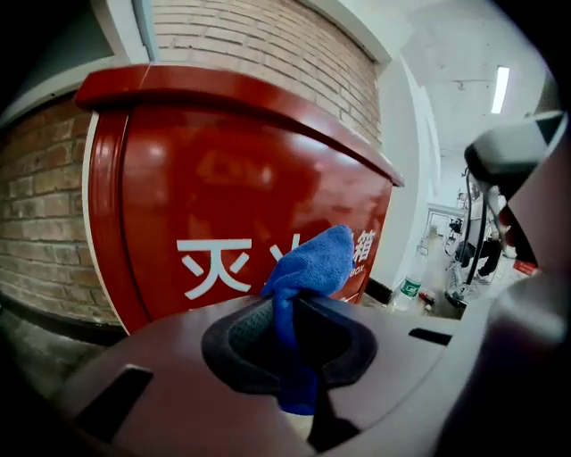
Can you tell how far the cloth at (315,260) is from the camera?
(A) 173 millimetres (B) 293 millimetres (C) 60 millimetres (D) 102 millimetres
D
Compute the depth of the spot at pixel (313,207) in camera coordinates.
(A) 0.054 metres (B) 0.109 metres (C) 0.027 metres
B
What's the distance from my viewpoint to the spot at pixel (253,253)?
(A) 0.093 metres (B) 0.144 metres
A
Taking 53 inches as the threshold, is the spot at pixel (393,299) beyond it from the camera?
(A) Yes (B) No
B
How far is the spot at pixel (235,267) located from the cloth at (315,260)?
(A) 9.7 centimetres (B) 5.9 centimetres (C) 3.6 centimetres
B
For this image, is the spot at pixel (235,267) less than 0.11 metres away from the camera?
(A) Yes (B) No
A
